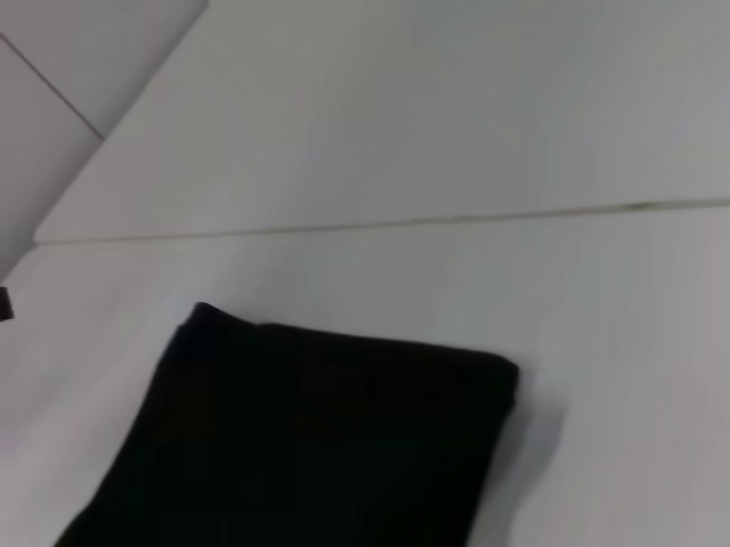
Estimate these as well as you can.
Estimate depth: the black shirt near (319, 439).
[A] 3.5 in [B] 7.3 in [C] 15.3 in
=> [C]
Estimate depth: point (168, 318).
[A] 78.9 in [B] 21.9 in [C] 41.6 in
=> [B]
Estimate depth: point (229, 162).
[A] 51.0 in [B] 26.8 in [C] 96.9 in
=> [B]
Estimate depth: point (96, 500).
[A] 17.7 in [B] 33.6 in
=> [A]
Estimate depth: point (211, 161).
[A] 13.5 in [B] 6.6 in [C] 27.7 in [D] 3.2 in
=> [C]
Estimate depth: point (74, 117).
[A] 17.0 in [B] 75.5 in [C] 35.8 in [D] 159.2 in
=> [C]
